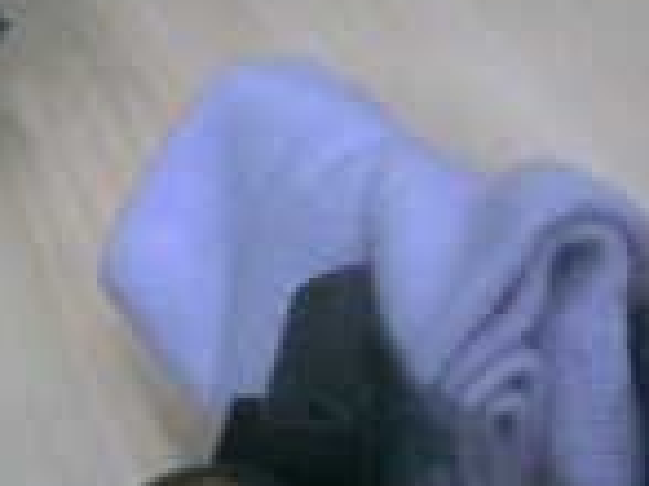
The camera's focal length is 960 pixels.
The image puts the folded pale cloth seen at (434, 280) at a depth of 0.09 m.
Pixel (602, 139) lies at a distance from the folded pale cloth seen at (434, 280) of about 0.09 m.
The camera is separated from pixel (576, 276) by 0.09 m.
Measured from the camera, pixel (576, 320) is 0.09 m away.
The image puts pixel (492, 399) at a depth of 0.08 m.
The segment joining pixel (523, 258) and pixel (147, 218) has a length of 0.05 m.
